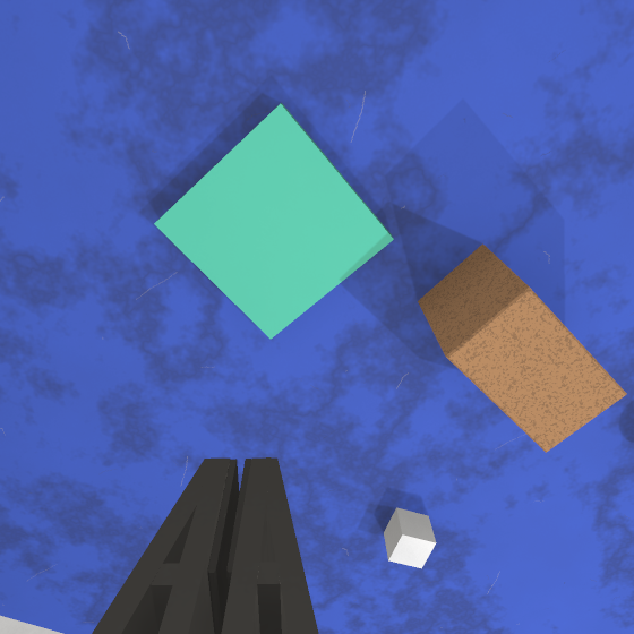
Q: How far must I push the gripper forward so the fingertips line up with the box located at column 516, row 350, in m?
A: 0.128 m.
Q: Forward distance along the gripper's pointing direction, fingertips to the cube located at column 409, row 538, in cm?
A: 16.7 cm.
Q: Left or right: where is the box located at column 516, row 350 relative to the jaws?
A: Right.
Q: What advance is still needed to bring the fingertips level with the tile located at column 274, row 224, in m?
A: 0.177 m.
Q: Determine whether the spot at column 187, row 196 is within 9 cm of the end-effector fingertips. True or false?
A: False.
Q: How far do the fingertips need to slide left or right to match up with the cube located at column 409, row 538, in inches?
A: Right by 2.6 in.
